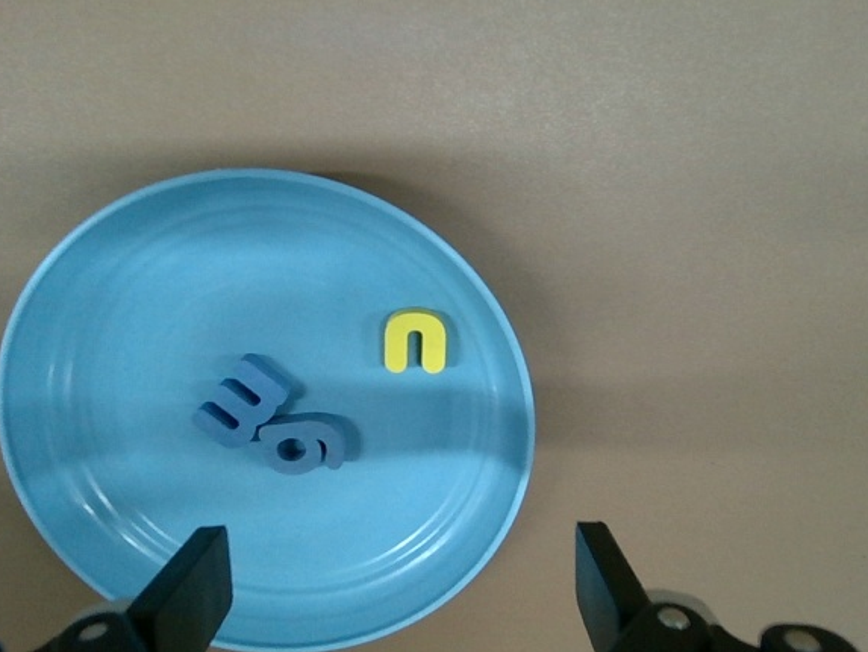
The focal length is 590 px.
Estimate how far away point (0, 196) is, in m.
0.213
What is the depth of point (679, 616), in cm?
10.3
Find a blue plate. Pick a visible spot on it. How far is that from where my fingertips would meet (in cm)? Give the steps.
Where the fingertips would meet: at (403, 531), depth ≈ 16.4 cm
Blue plate: at (208, 269), depth ≈ 21.9 cm
Forward = object depth − fingertip depth = 21.9 − 16.4 = 5.5 cm
Right of the fingertips ≈ -7.7 cm
Down from the fingertips ≈ -7.8 cm
Distance = √(forward² + right² + down²) = √(5.5² + (-7.7)² + (-7.8)²) = 12.3 cm
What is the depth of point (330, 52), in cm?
20.4
